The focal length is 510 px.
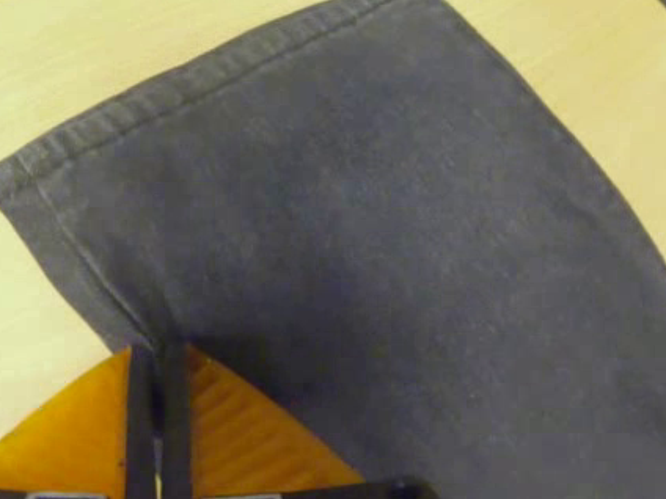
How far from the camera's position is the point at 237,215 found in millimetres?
175

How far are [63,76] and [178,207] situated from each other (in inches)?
3.47

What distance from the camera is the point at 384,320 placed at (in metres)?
0.17

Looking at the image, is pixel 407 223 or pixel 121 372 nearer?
pixel 121 372

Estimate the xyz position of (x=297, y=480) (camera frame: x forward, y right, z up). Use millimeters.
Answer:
(88, -3, -50)

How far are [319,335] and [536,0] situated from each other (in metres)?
0.22

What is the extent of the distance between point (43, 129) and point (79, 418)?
13.8cm

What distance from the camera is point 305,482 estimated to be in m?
0.09

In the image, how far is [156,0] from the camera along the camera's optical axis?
7.66 inches

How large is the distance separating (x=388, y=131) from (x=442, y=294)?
0.240 ft

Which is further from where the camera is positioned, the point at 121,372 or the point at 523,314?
the point at 523,314

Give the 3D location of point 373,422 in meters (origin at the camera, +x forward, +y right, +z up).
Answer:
(0.163, 0.017, -0.066)

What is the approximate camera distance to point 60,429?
0.301ft

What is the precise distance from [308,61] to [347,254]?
0.09 meters

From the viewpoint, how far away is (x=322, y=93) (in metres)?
0.19

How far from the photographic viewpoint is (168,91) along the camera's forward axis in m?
0.18

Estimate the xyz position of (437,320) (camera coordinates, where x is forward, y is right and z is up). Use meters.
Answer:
(0.176, 0.038, -0.029)

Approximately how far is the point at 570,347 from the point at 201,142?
0.17 m

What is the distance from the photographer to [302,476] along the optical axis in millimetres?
89

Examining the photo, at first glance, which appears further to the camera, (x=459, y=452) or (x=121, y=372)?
(x=459, y=452)

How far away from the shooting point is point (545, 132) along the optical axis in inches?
8.11
